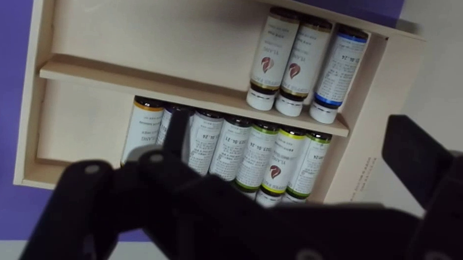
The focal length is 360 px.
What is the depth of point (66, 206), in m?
0.091
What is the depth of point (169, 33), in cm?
27.2
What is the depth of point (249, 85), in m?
0.297
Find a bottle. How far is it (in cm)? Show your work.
Position in the image: (275, 43)
Edge pixels: (255, 108), (287, 8)
Span in pixels = sqrt((287 - 255)**2 + (108 - 8)**2) = 105 px
True span ~ 7.9 cm
Depth = focal length * true span / span in pixels = 360 * 7.9 / 105 = 27.1 cm
